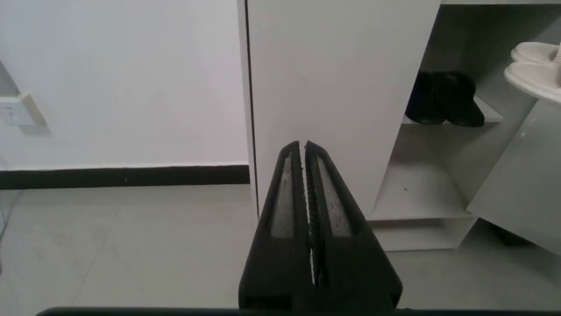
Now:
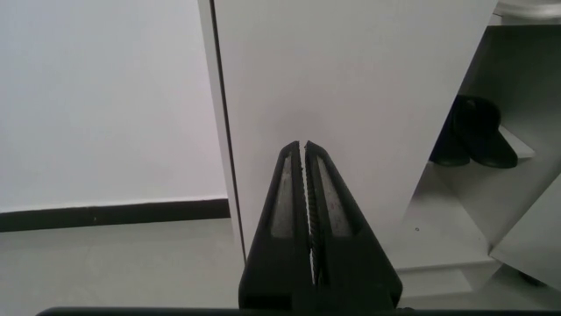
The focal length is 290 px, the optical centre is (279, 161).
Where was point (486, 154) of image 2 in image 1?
[459, 115]
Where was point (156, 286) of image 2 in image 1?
[180, 234]
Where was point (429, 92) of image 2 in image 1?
[405, 51]
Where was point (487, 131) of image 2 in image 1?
[463, 99]
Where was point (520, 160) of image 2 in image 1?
[489, 122]
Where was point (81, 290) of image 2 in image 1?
[116, 235]
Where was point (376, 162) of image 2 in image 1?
[366, 109]
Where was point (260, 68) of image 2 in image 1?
[282, 27]
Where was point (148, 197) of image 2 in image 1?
[173, 160]
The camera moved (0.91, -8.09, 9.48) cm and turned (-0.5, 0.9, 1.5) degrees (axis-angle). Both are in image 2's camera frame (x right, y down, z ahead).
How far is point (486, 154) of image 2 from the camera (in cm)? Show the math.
Same point in image 1: (459, 115)
Lens distortion: small
Corrected for the turn = (459, 115) rotated by (0.5, -0.9, -1.5) degrees = (452, 108)
Disparity in y = 108 − 154 = -46 px
Pixels from centre = 108 − 161 = -53 px
Depth = (focal length × move down − pixels from centre × move ahead) ÷ disparity = (290 × (-8.09) − (-53) × 9.48) ÷ (-46) = (-2346.1 − (-502.44)) ÷ (-46) = -1843.66 ÷ (-46) = 40.1 cm
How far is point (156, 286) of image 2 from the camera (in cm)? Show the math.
Same point in image 1: (180, 234)
Lens distortion: small
Corrected for the turn = (180, 234) rotated by (0.5, -0.9, -1.5) degrees = (177, 234)
Disparity in y = 234 − 286 = -52 px
Pixels from centre = 234 − 161 = 73 px
Depth = (focal length × move down − pixels from centre × move ahead) ÷ disparity = (290 × (-8.09) − 73 × 9.48) ÷ (-52) = (-2346.1 − 692.04) ÷ (-52) = -3038.14 ÷ (-52) = 58.4 cm
